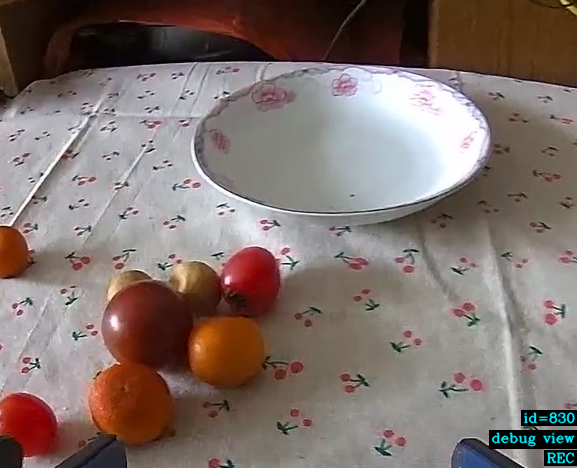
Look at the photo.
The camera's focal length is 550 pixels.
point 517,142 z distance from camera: 371 millimeters.
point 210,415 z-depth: 229 millimeters.
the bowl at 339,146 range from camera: 373 millimeters.
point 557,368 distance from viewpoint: 227 millimeters.
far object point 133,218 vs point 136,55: Point 136,55.
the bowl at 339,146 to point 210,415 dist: 209 millimeters.
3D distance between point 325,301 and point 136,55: 390 millimeters.
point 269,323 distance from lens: 266 millimeters.
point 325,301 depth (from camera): 273 millimeters.
